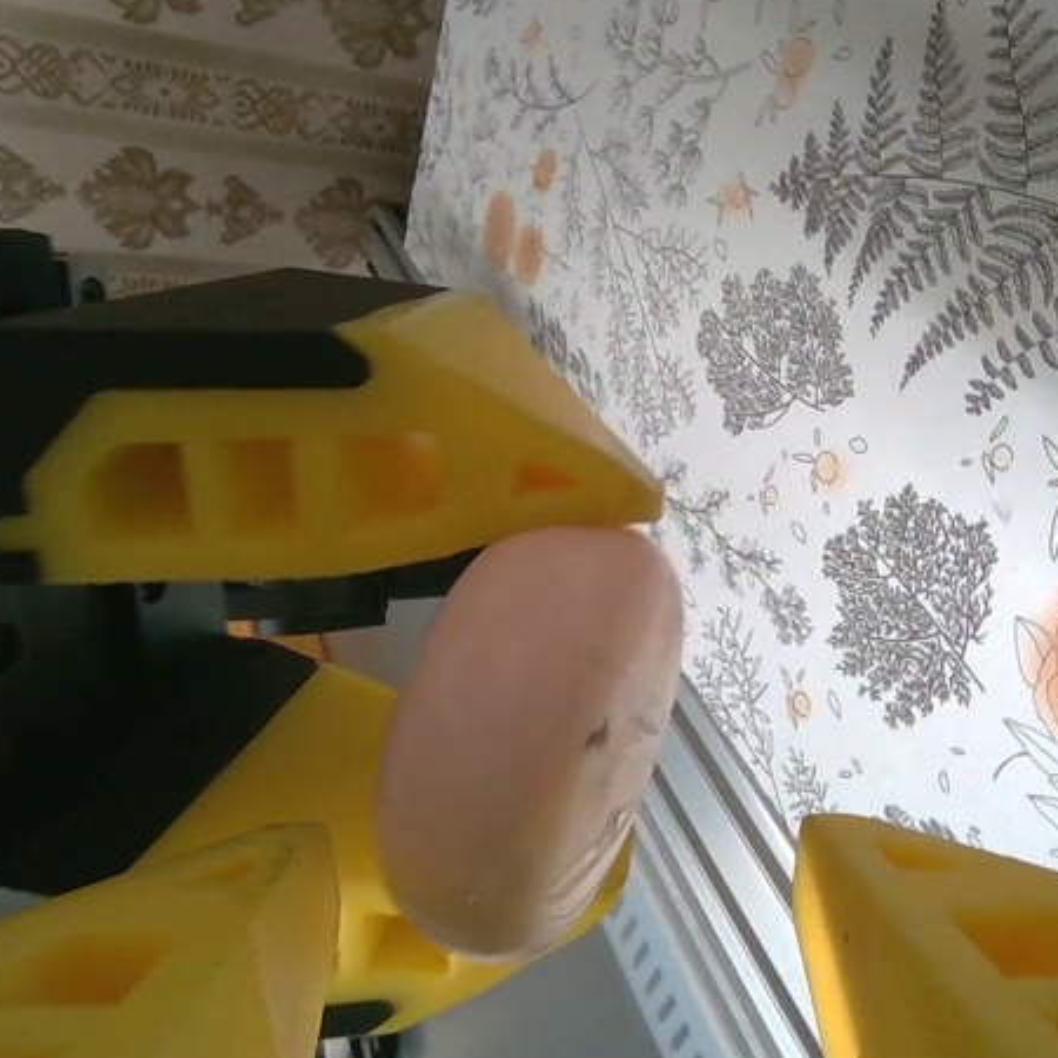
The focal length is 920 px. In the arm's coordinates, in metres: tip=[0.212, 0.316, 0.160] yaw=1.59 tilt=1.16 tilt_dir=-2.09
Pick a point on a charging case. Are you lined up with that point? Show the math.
Charging case: pixel (525, 720)
Going straight down, the gripper lands at: (566, 859)
Offset right in the image ≈ 0.009 m, ignoring height (the point only appears left of the landing spot because of the viewpoint)
Offset up in the image ≈ 0.017 m
Image right, in the arm's axes = (cos(yaw), sin(yaw)) = (cos(1.59), sin(1.59)) = (-0.019, 1.000)
Image up, in the arm's axes = (-sin(yaw), cos(yaw)) = (-1.000, -0.019)
Move = offset right × image right + offset up × image up = 0.009 × (-0.019, 1.000) + 0.017 × (-1.000, -0.019) = (-0.017, 0.009) m
New position = tip + move = (0.212, 0.316) + (-0.017, 0.009) = (0.195, 0.325) m
Length of the move = √((-0.017)² + 0.009²) = 0.019 m
Lined up (within 0.02 m)? 0.019 < 0.02, so yes
